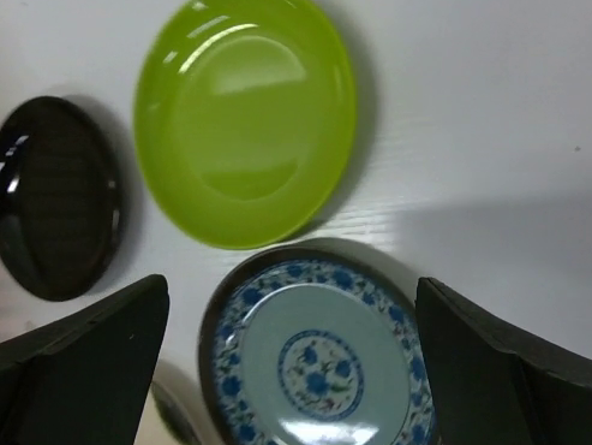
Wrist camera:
In the picture, do the jaws of the gripper sit to the left or to the right of the lime green plate at x=245, y=98?
[1] right [2] left
=> 1
Consider the black plate at x=53, y=187. Is the lime green plate at x=245, y=98 to its right or its left in the image?
[1] right [2] left
=> 1
With the black plate at x=53, y=187 as the fixed target, is the lime green plate at x=245, y=98 moved down or up in the image?
[1] down [2] up
=> 1
